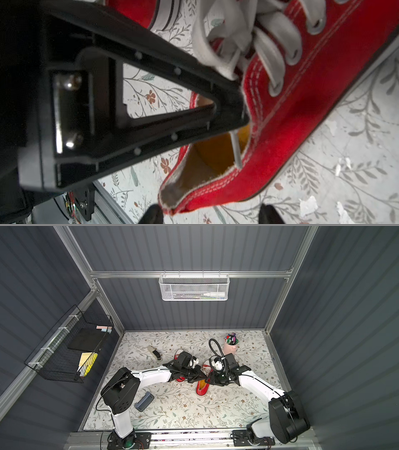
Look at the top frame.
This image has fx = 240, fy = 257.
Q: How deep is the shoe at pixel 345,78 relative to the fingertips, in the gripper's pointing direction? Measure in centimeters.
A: 4.2
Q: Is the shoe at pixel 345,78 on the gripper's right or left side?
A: right
